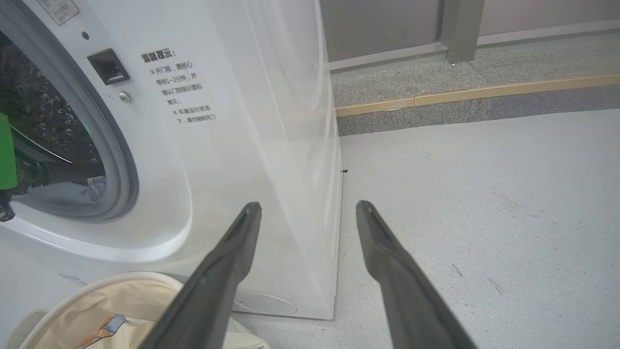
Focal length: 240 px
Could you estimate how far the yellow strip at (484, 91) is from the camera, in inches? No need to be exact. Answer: 29 in
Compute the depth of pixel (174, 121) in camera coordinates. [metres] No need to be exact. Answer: 0.17 m
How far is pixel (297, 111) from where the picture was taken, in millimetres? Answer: 265 mm
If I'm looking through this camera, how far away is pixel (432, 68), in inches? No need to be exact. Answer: 35 in
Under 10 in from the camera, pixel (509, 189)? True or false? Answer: false
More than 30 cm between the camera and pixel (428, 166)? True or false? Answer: true
